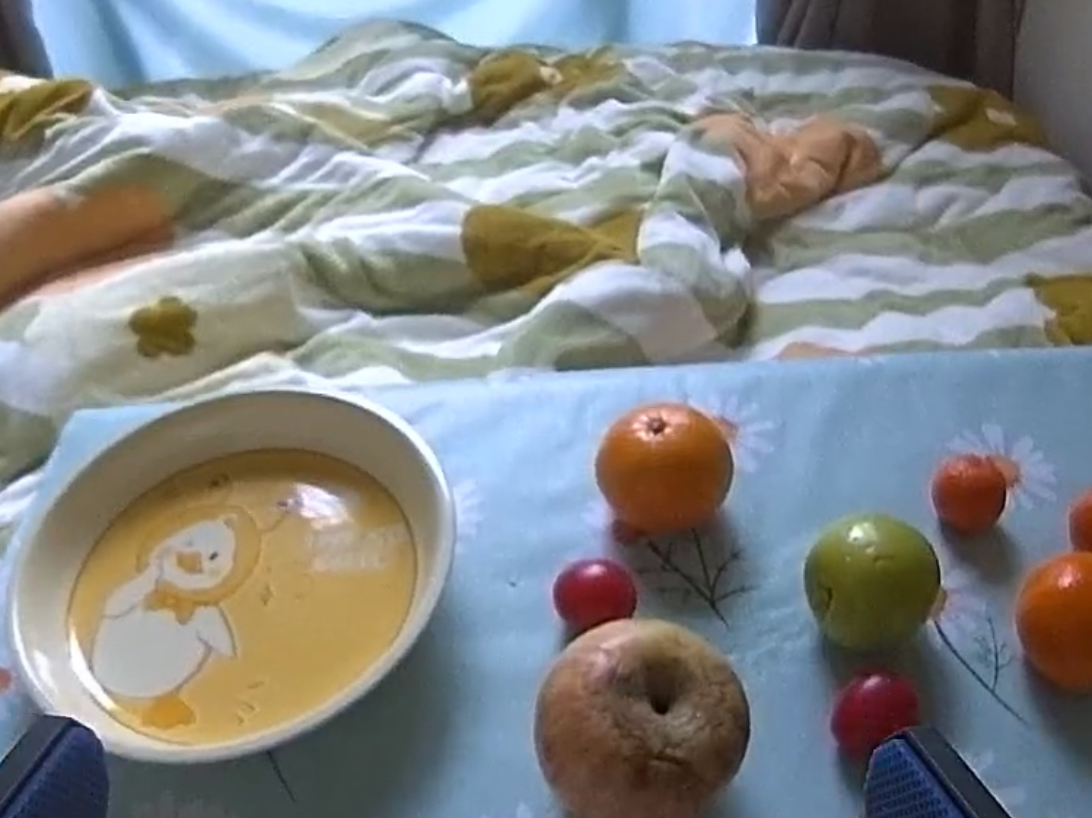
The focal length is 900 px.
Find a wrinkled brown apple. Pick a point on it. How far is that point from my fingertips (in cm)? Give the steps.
Where the fingertips would meet: at (489, 704), depth ≈ 13.1 cm
Wrinkled brown apple: at (639, 712), depth ≈ 26.7 cm
Forward = object depth - fingertip depth = 26.7 - 13.1 = 13.6 cm
Right of the fingertips ≈ 4.6 cm
Down from the fingertips ≈ 3.9 cm
Total distance = √(forward² + right² + down²) = √(13.6² + 4.6² + 3.9²) = 14.9 cm
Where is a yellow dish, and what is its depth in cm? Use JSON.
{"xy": [234, 573], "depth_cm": 38.8}
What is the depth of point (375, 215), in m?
0.899
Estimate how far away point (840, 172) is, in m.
0.943
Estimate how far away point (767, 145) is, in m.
0.932
